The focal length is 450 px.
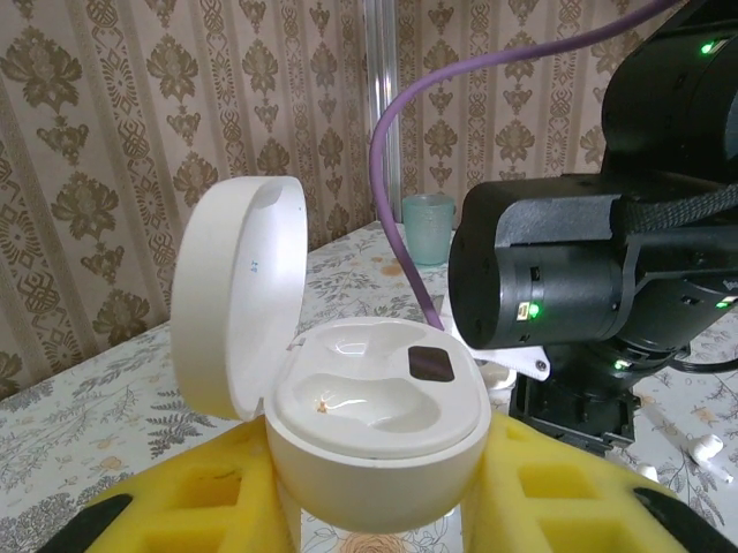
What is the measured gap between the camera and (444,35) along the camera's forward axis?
77.8cm

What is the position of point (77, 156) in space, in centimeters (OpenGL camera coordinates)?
(-31.1, 12.8, -46.8)

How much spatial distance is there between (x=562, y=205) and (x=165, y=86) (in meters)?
0.525

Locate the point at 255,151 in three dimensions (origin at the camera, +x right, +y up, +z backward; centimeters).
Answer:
(-17.4, 18.6, -66.3)

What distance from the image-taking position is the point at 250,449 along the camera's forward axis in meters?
0.072

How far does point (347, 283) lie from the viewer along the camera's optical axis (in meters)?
0.643

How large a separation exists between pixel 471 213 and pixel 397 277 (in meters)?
0.470

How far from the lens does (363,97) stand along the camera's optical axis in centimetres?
85.3

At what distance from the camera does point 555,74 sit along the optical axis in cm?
70.4

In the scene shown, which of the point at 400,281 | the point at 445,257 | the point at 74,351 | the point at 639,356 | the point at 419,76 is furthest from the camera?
the point at 419,76

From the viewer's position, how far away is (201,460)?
0.227 feet

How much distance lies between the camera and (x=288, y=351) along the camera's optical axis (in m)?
0.087

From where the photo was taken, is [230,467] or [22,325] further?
[22,325]

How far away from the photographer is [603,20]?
0.645 m

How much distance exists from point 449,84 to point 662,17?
32.6 centimetres

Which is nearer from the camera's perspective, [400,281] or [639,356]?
[639,356]

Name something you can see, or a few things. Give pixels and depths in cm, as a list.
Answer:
- white charging case [375, 421]: 7.1 cm
- floral table [115, 426]: 39.0 cm

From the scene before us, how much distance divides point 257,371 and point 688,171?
0.182m
